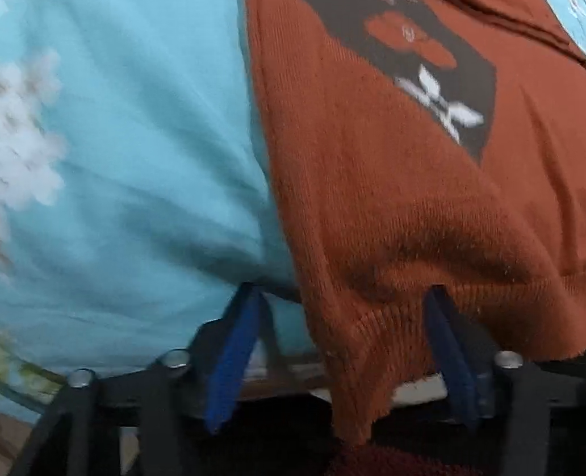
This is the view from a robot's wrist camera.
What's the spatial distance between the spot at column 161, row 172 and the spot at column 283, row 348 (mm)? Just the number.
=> 77
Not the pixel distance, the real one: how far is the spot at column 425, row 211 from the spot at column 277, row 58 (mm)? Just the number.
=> 88
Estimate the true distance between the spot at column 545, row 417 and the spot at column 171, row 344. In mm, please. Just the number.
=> 114
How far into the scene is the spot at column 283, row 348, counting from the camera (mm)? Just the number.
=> 128
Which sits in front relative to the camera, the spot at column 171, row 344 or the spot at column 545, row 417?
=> spot at column 545, row 417
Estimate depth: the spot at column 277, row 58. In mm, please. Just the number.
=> 135
